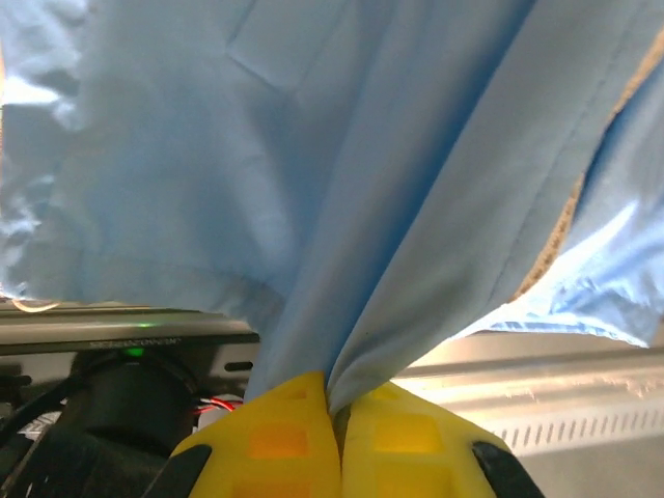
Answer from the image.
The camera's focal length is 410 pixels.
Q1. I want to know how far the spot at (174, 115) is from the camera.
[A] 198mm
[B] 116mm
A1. [A] 198mm

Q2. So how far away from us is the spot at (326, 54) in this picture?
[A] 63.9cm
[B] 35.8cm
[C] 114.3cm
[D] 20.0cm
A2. [D] 20.0cm

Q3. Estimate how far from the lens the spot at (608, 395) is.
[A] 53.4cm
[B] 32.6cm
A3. [B] 32.6cm

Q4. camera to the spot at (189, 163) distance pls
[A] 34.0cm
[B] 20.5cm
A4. [B] 20.5cm

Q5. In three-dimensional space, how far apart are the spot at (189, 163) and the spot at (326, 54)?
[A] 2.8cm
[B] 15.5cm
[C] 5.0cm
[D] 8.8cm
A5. [D] 8.8cm

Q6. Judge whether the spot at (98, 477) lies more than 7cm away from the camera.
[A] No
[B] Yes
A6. [B] Yes

